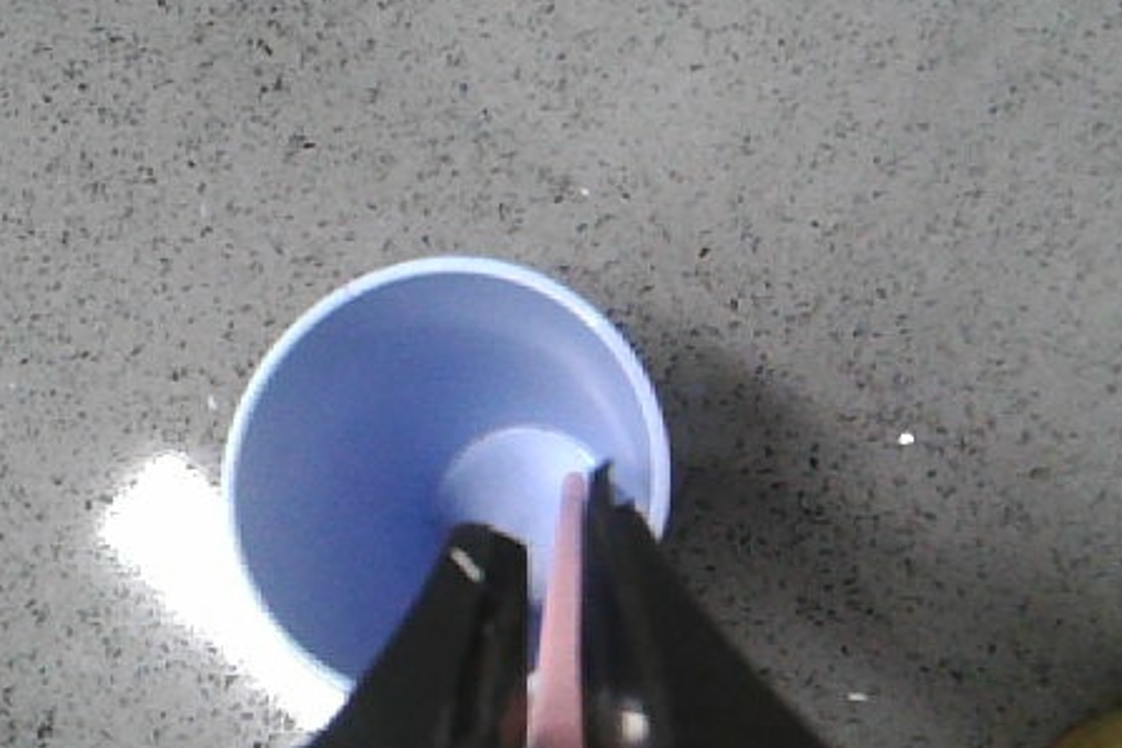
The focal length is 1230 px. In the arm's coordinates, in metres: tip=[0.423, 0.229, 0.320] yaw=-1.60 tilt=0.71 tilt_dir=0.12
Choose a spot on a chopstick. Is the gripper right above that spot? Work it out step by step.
Chopstick: pixel (561, 643)
Spot straight below the gripper: (654, 674)
Error right in the image ≈ 0.001 m
Error up in the image ≈ -0.004 m
Image right, in the arm's axes = (cos(yaw), sin(yaw)) = (cos(-1.60), sin(-1.60)) = (-0.029, -1.000)
Image up, in the arm's axes = (-sin(yaw), cos(yaw)) = (1.000, -0.029)
Move = error right × image right + error up × image up = 0.001 × (-0.029, -1.000) + (-0.004) × (1.000, -0.029) = (-0.004, -0.001) m
Goal = tip + move = (0.423, 0.229) + (-0.004, -0.001) = (0.419, 0.228) m
Length of the move = √((-0.004)² + (-0.001)²) = 0.004 m
Lined up (within 0.02 m)? 0.004 < 0.02, so yes
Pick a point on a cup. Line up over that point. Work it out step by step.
Cup: pixel (385, 458)
Spot straight below the gripper: (654, 674)
Error right in the image ≈ -0.056 m
Error up in the image ≈ 0.045 m
Image right, in the arm's axes = (cos(yaw), sin(yaw)) = (cos(-1.60), sin(-1.60)) = (-0.029, -1.000)
Image up, in the arm's axes = (-sin(yaw), cos(yaw)) = (1.000, -0.029)
Move = error right × image right + error up × image up = -0.056 × (-0.029, -1.000) + 0.045 × (1.000, -0.029) = (0.047, 0.055) m
Goal = tip + move = (0.423, 0.229) + (0.047, 0.055) = (0.470, 0.284) m
Length of the move = √(0.047² + 0.055²) = 0.072 m
Lined up to begin with (within 0.02 m)? 0.072 ≥ 0.02, so no
